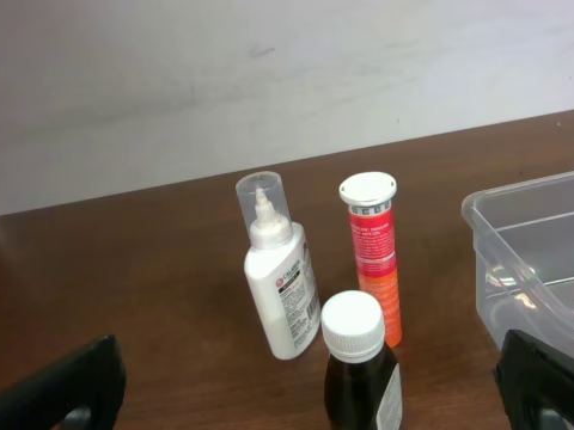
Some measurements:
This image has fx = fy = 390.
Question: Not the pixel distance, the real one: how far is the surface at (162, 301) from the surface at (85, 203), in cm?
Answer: Looks like 34.5 cm.

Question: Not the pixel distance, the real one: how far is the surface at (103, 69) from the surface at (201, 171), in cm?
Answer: Looks like 19.7 cm.

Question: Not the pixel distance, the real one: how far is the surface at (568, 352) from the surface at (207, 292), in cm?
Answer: Looks like 30.6 cm.

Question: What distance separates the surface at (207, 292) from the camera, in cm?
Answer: It's about 39.4 cm away.

